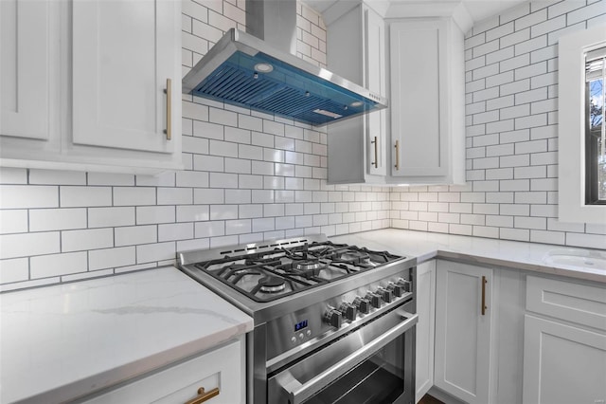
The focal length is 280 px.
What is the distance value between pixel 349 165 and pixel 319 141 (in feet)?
0.98

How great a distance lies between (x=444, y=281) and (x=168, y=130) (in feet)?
5.44

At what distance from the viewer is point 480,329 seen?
5.02 feet

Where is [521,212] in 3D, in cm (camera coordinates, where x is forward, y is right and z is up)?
(196, 154, -8)

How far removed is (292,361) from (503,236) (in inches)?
74.9

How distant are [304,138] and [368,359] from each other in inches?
52.9

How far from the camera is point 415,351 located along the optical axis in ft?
4.85

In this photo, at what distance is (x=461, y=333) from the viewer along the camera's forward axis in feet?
5.25

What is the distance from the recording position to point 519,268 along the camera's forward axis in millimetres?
1410

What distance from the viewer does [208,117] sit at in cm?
144

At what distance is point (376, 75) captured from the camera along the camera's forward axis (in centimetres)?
184

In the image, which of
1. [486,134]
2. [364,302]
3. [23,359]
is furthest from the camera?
[486,134]

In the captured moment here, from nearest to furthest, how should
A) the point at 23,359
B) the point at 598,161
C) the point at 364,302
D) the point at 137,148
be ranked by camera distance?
the point at 23,359, the point at 137,148, the point at 364,302, the point at 598,161

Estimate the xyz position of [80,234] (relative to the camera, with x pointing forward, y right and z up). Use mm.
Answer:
(1102, -886, -130)

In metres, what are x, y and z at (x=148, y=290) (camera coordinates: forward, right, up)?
(0.99, -0.55, -0.32)

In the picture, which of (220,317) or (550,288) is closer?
(220,317)

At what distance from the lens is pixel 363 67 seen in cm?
179

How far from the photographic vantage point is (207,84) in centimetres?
128

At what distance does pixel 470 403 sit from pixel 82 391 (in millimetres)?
1894

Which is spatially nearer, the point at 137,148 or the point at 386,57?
the point at 137,148

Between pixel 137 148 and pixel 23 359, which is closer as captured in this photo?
pixel 23 359

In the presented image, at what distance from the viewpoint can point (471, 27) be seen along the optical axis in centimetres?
216

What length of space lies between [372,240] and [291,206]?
674 millimetres
